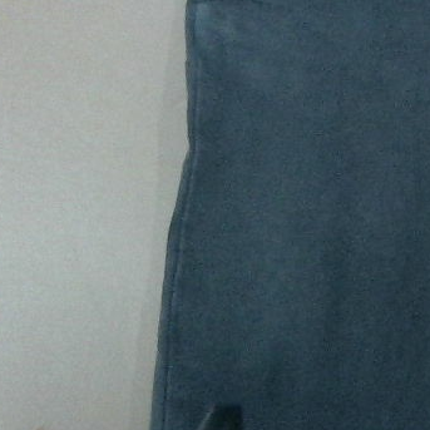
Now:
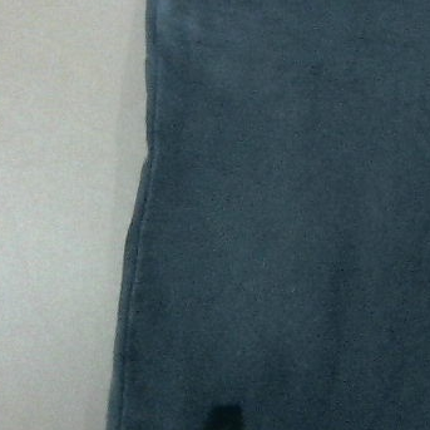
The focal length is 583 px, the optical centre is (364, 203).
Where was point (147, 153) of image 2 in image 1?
[188, 149]
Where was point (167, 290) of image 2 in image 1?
[207, 277]
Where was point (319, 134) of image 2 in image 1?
[345, 132]
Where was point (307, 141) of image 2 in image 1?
[335, 138]
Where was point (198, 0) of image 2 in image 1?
[233, 6]
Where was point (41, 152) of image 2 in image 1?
[90, 148]
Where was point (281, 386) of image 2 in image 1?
[312, 368]
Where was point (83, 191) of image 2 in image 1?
[128, 184]
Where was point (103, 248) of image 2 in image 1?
[147, 238]
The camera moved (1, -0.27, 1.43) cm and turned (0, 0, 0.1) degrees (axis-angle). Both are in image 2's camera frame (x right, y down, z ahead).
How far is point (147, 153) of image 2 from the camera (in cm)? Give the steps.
Same point in image 1: (188, 149)
Lens distortion: small
With the camera's turn undone = (188, 149) rotated by (0, 0, -0.1) degrees = (188, 149)
Shift in x = 188 − 147 = 41 px
Pixels from centre = 188 − 364 = -176 px
Depth = (focal length × move right − pixels from centre × move ahead) ÷ shift = (583 × 1 − (-176) × 1.43) ÷ 41 = (583 − (-251.68)) ÷ 41 = 834.68 ÷ 41 = 20.4 cm
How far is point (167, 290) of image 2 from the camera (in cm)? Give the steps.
Same point in image 1: (207, 277)
Lens distortion: small
With the camera's turn undone = (207, 277) rotated by (0, 0, -0.1) degrees = (207, 277)
Shift in x = 207 − 167 = 40 px
Pixels from centre = 207 − 364 = -157 px
Depth = (focal length × move right − pixels from centre × move ahead) ÷ shift = (583 × 1 − (-157) × 1.43) ÷ 40 = (583 − (-224.51)) ÷ 40 = 807.51 ÷ 40 = 20.2 cm
